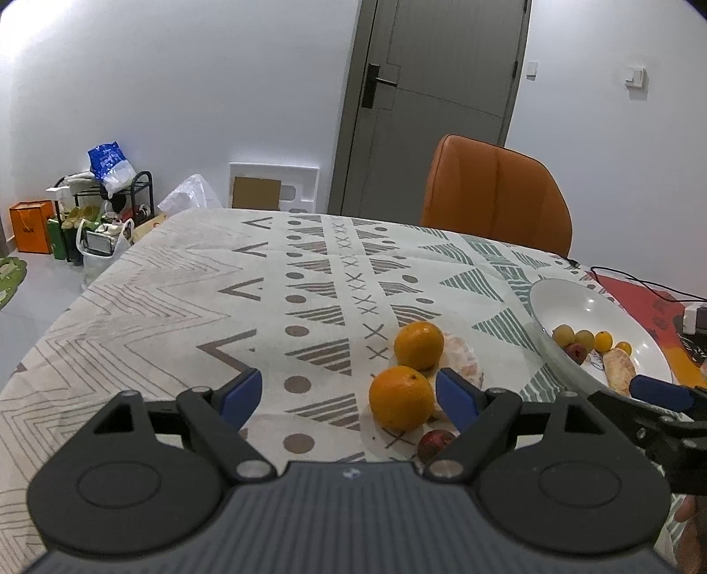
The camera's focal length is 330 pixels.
**Question:** Tell me how far it is between pixel 415,457 and pixel 380,205. (in centimetres) Digits only.
**Answer:** 162.0

**Question:** Which of pixel 354,140 and the tablecloth @ 177,300 is at the front, depth-wise?
**Answer:** tablecloth @ 177,300

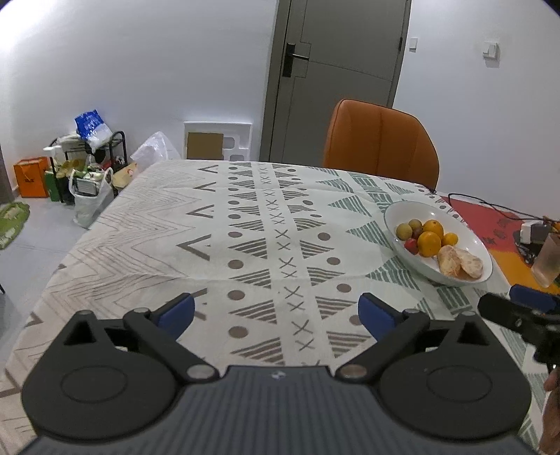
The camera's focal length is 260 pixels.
**Question:** Tell me how far it is between the patterned tablecloth @ 245,224 and pixel 262,110. (in centimetres) Digits only.
**Answer:** 144.5

**Question:** Which of pixel 162,181 and the patterned tablecloth @ 245,224 is at the front, depth-wise?
**Answer:** patterned tablecloth @ 245,224

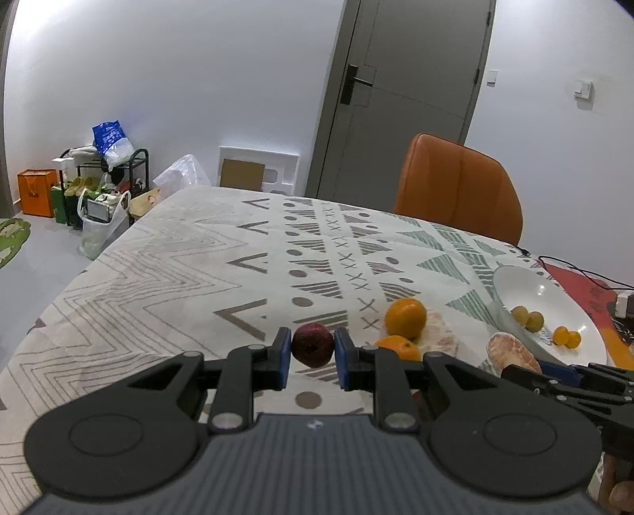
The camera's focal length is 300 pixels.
**Question:** Tell me how far it is between the dark red fruit @ 313,344 and pixel 420,166. (in centimetres) Digits only.
**Answer:** 67.2

**Question:** Which of the grey door @ 400,95 and the dark red fruit @ 313,344 is at the front, depth-wise?
**Answer:** dark red fruit

